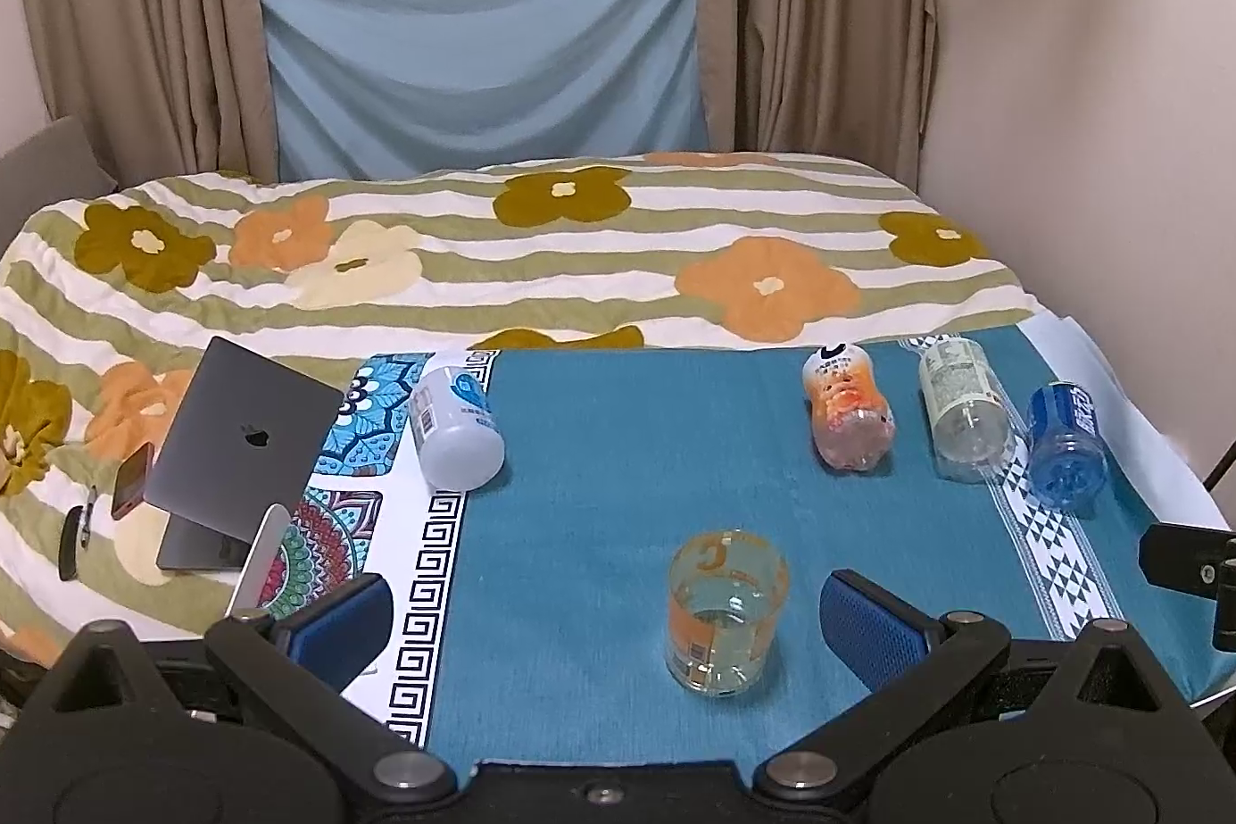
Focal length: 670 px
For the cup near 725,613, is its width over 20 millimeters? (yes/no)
yes

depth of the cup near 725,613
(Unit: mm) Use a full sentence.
Looking through the camera, the cup near 725,613 is about 314 millimeters away.

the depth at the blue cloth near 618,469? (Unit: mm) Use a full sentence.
The range from the camera to the blue cloth near 618,469 is 488 millimeters.

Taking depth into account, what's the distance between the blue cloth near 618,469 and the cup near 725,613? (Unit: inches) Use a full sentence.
The real-world distance between the blue cloth near 618,469 and the cup near 725,613 is approximately 7.5 inches.

